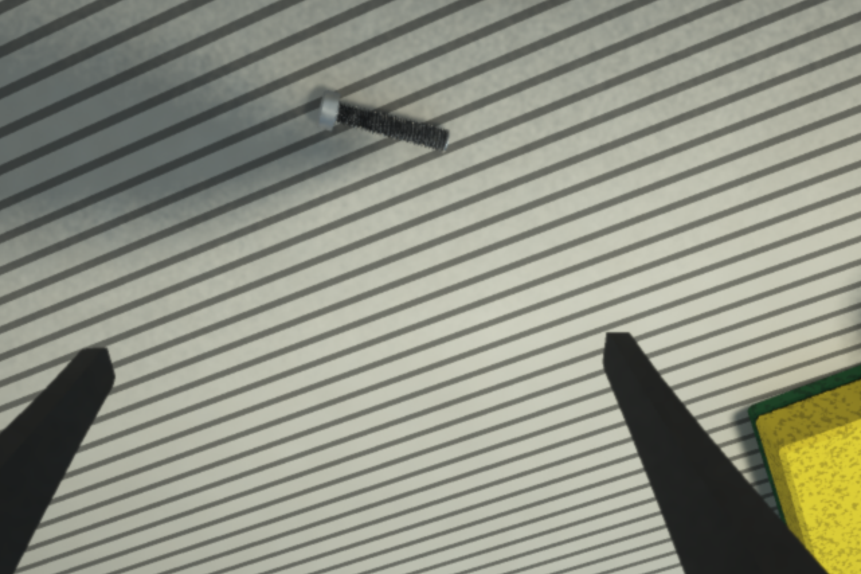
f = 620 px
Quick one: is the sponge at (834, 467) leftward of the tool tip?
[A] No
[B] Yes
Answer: A
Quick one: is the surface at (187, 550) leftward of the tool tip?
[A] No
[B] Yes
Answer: B
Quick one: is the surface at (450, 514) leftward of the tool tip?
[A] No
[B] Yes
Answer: A
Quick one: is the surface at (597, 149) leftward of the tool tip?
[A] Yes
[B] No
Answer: B
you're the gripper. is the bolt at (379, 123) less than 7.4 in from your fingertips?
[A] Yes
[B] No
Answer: A
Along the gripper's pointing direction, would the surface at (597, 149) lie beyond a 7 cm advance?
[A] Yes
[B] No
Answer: A
